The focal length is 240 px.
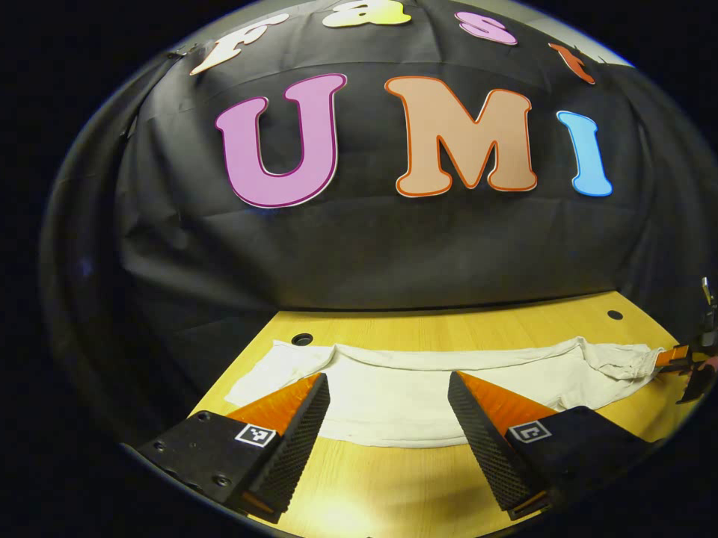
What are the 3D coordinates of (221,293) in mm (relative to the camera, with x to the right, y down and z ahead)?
(-395, 74, 601)

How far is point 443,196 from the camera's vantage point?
0.425m

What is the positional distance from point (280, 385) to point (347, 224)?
38.8 centimetres

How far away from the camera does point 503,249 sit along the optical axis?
45.7 centimetres

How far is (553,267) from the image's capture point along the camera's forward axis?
0.450 metres

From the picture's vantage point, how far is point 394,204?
0.446 meters

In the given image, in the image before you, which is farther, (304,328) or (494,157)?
(304,328)

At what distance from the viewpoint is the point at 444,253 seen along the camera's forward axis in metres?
0.484

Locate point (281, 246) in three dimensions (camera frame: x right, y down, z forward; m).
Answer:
(-0.177, -0.057, 0.524)

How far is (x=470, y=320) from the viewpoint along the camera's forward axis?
521mm

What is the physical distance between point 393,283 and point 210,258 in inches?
18.94

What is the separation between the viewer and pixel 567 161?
33.4 centimetres

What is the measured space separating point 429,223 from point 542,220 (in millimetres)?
270

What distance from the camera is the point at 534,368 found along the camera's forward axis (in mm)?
314

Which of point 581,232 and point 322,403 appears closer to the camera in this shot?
point 322,403

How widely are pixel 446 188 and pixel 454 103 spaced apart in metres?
0.205

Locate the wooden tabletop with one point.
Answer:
(432,479)
